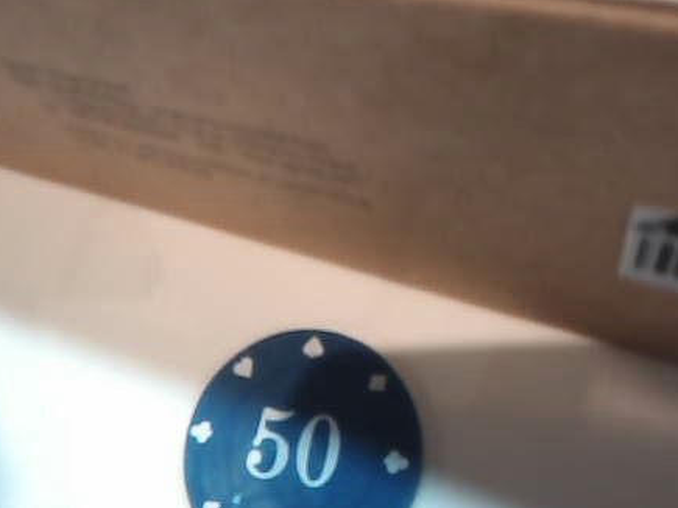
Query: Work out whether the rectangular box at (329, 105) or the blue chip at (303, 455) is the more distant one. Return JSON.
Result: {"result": "blue chip"}
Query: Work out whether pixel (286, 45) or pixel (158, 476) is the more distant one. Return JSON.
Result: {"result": "pixel (158, 476)"}
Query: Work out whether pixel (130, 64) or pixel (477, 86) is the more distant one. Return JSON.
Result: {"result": "pixel (130, 64)"}
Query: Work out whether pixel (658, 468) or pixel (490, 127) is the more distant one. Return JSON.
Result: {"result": "pixel (658, 468)"}
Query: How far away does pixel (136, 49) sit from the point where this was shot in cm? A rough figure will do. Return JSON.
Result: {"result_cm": 8}
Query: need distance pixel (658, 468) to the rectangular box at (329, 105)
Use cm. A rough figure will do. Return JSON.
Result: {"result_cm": 7}
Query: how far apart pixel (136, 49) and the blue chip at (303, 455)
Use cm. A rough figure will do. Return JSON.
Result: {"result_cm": 6}
